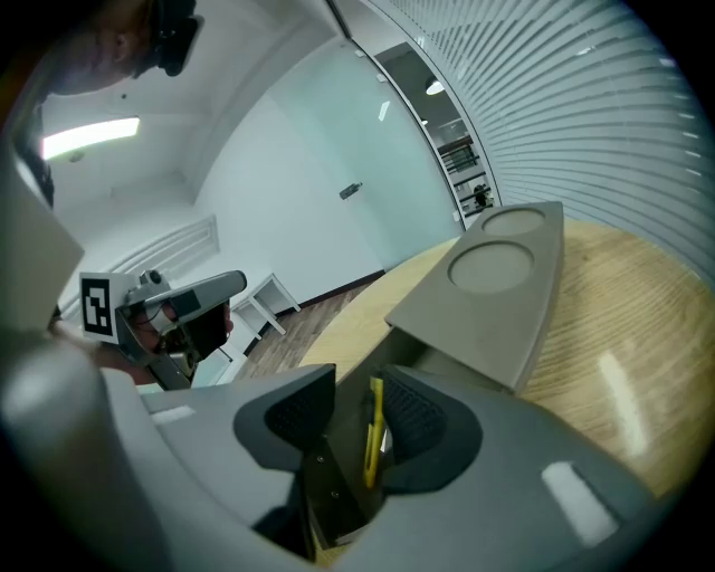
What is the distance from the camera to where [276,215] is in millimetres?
1771

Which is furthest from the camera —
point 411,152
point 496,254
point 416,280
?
point 411,152

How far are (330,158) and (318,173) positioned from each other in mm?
188

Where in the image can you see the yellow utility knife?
[372, 430]

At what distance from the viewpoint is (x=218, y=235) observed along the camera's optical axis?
2143mm

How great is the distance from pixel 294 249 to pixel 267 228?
442 millimetres

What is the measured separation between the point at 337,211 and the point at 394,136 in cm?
86.3

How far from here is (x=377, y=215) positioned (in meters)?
1.533

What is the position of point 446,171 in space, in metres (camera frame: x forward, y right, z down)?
(1.223, 0.764, -0.978)

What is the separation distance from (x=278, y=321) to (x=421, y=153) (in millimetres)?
2961

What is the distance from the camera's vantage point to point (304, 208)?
166.3 cm

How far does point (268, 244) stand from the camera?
2.022 meters

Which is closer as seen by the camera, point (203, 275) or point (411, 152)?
point (411, 152)

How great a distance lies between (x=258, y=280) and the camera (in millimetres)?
2406

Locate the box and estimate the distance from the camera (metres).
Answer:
(492,279), 0.117 metres

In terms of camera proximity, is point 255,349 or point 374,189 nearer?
point 374,189

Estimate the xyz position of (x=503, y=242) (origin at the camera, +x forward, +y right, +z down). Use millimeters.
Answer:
(142, 150, -42)

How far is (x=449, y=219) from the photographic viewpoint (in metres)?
1.419

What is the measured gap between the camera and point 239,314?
7.745 feet
